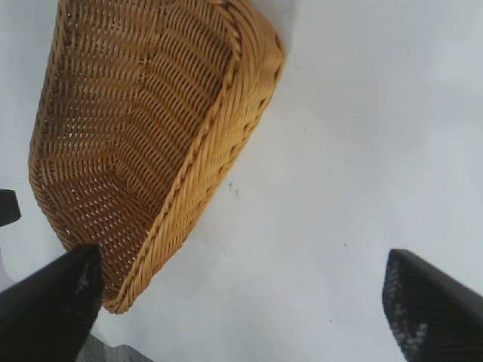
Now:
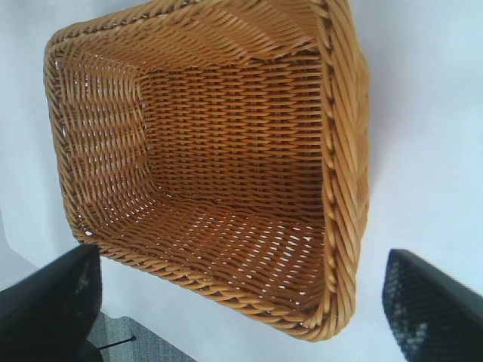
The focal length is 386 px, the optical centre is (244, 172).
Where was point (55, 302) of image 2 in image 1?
on the gripper
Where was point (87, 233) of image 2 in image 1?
hidden
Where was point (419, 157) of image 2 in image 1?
[408, 181]
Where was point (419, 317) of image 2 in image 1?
on the gripper
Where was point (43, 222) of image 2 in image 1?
[39, 251]
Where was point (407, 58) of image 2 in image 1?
[391, 86]
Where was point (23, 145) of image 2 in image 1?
[20, 174]
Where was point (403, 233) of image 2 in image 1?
hidden
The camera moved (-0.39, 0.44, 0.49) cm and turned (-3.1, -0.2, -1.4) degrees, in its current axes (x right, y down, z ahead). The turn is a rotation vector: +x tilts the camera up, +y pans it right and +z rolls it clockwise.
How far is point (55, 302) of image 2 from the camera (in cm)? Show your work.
In image 1: it moves with the camera, so can't triangulate
Depth: about 9.4 cm
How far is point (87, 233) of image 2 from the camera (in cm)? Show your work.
In image 1: hidden, so can't triangulate
Depth: about 35.8 cm
